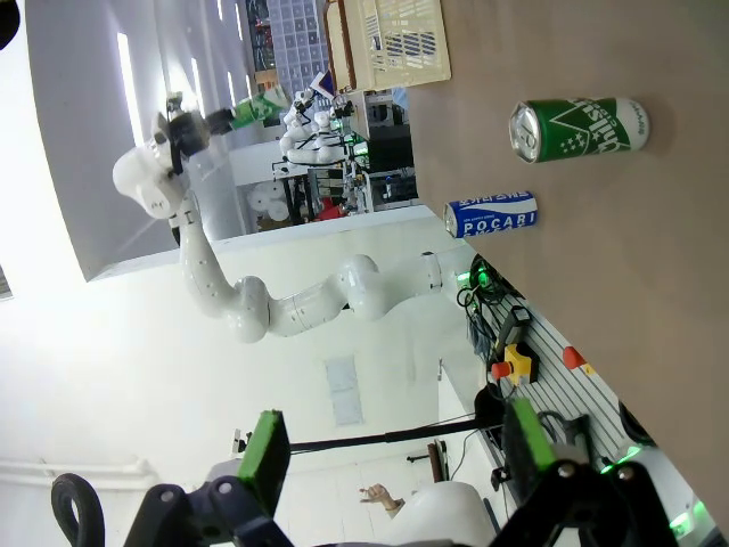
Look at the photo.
From where the picture was taken, the spot at pixel (295, 305) is about 1.07m away.
Comparing the spot at pixel (325, 181) with the spot at pixel (48, 129), the object at greater depth is the spot at pixel (325, 181).
Between the spot at pixel (180, 43) and the spot at pixel (360, 456), the one lying at greater depth is the spot at pixel (180, 43).
Measured point to point, the spot at pixel (669, 329) and the spot at pixel (360, 456) are 2.74m apart.
From the spot at pixel (295, 305) to the spot at pixel (325, 181) it is 2.77m.
The spot at pixel (180, 43) and the spot at pixel (308, 51) are 3.29m apart.
